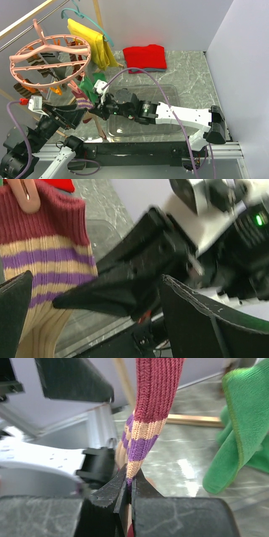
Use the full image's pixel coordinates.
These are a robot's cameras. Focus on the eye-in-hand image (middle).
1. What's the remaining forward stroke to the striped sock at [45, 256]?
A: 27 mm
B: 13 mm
A
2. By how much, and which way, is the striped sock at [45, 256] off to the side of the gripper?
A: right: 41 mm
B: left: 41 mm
B
